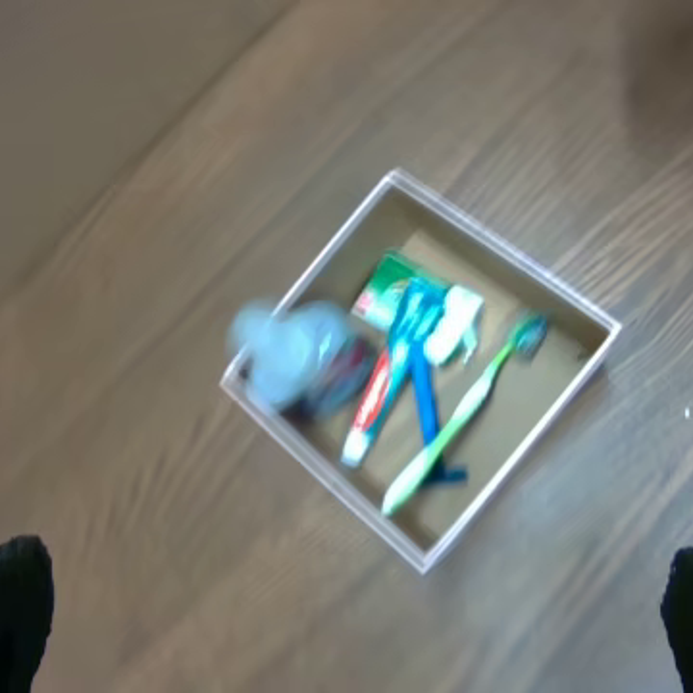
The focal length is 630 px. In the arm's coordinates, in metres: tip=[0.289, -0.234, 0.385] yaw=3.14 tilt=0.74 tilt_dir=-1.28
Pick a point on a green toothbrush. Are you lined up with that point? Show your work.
Green toothbrush: pixel (526, 337)
Going straight down, the gripper lands at: (493, 518)
Error right in the picture ≈ 0.031 m
Error up in the picture ≈ 0.133 m
Picture right, in the arm's axes = (cos(yaw), sin(yaw)) = (cos(3.14), sin(3.14)) = (-1.000, 0.002)
Picture up, in the arm's axes = (-sin(yaw), cos(yaw)) = (-0.002, -1.000)
Move = error right × picture right + error up × picture up = 0.031 × (-1.000, 0.002) + 0.133 × (-0.002, -1.000) = (-0.031, -0.133) m
New position = tip + move = (0.289, -0.234) + (-0.031, -0.133) = (0.258, -0.367) m
Distance to move = √((-0.031)² + (-0.133)²) = 0.137 m
Lined up (within 0.02 m)? 0.137 ≥ 0.02, so no
